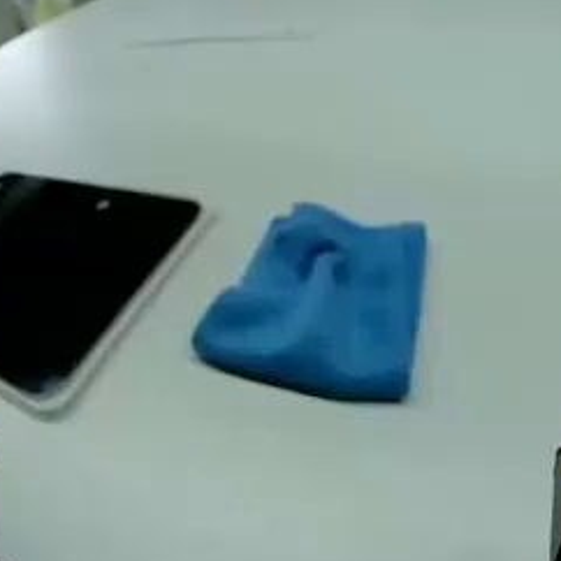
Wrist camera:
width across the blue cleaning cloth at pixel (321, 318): 88 mm
